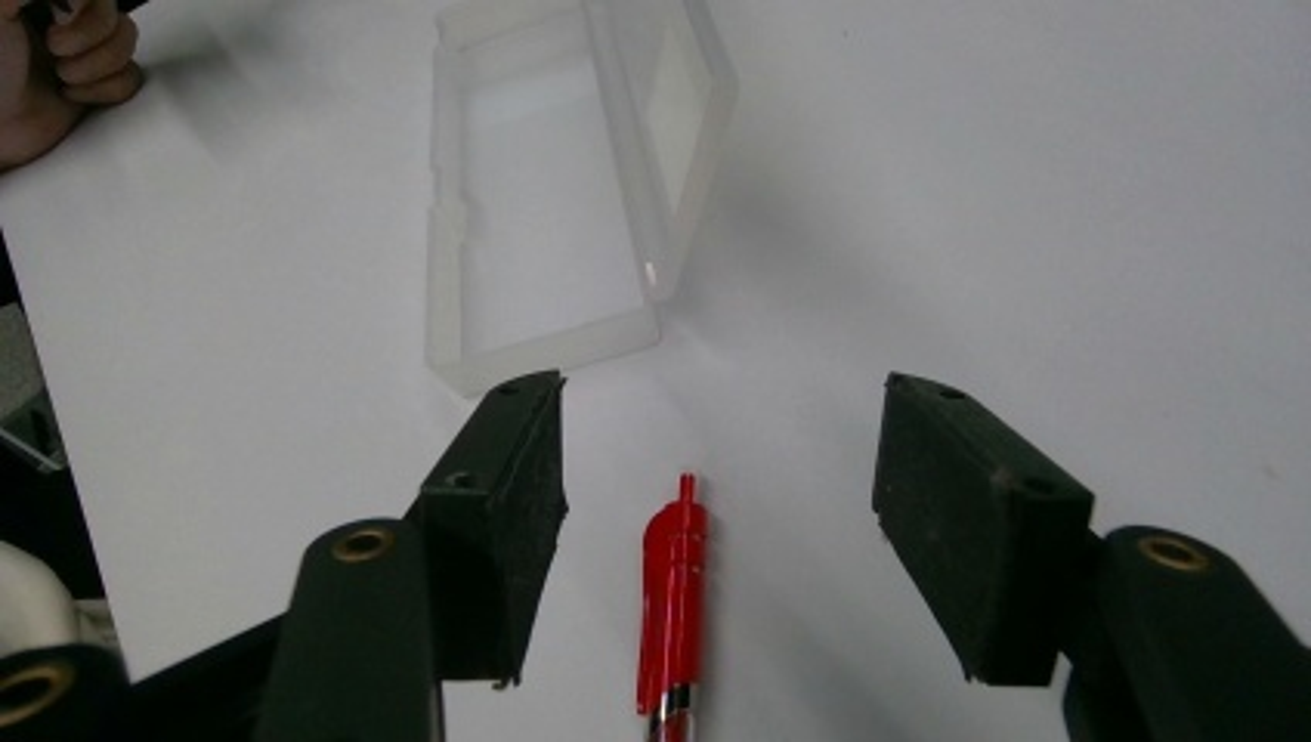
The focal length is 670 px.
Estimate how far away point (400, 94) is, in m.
0.327
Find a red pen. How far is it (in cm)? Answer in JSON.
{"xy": [681, 524], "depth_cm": 17.4}
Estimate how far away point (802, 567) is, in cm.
16.8
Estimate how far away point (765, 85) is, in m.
0.268
